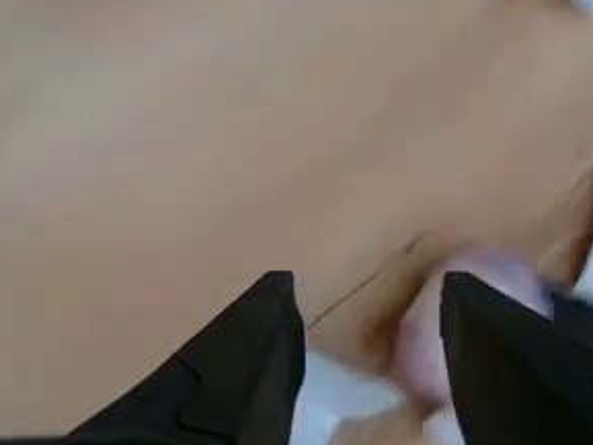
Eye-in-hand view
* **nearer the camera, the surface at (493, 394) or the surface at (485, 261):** the surface at (493, 394)
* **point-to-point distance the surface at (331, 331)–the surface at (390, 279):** 2.9 cm
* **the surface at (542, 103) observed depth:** 26.7 cm
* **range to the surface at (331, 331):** 23.1 cm
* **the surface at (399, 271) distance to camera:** 24.1 cm
